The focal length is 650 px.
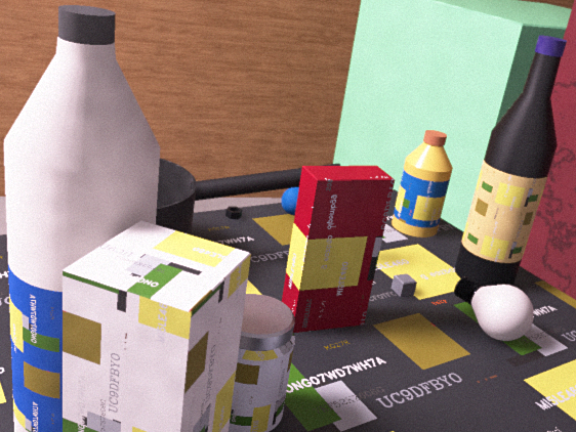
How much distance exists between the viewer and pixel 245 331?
0.48m

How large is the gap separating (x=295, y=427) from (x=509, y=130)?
0.41 metres

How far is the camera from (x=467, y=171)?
1548 mm

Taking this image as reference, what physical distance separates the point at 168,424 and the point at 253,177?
421 millimetres

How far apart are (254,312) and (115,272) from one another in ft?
0.60

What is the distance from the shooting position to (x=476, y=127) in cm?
151.1

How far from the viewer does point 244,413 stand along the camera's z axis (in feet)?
1.64

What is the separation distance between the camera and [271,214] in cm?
90.9

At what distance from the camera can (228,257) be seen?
0.37 m

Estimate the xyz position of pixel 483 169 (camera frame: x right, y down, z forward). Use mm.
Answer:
(231, -55, 765)

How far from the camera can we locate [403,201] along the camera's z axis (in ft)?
2.96

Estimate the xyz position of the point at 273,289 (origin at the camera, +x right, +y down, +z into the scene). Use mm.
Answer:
(-16, 81, 728)

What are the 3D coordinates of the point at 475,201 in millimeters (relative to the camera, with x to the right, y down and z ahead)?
(226, -18, 781)

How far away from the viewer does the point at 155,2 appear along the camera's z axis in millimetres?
2642

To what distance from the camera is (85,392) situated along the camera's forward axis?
0.36 metres
